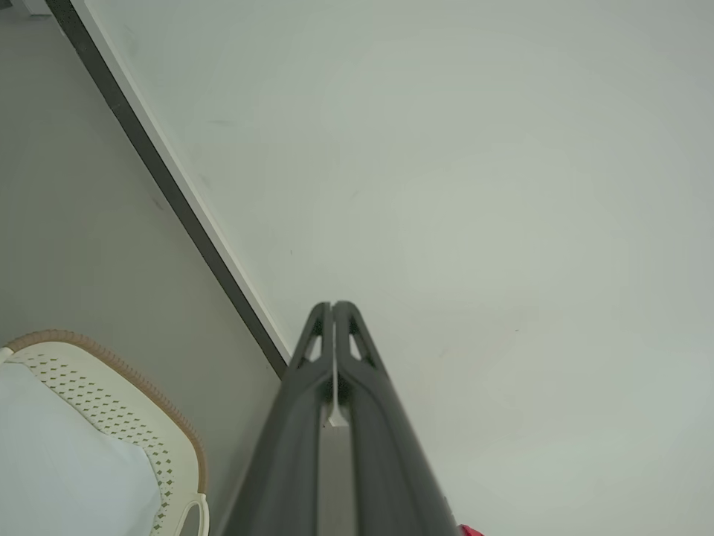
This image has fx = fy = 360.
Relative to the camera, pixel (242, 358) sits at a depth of 32.1in.
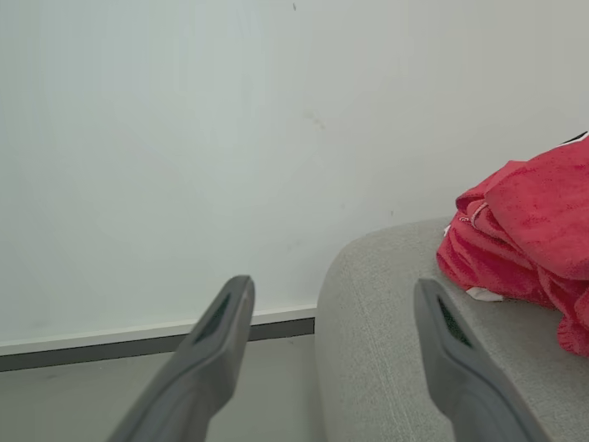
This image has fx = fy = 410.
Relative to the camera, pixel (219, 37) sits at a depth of 24.4in.
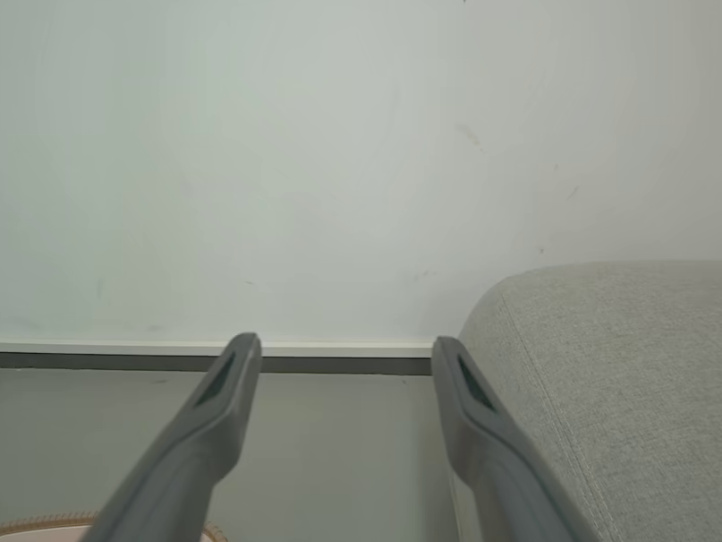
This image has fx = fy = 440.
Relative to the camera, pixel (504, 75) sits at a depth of 23.3in.
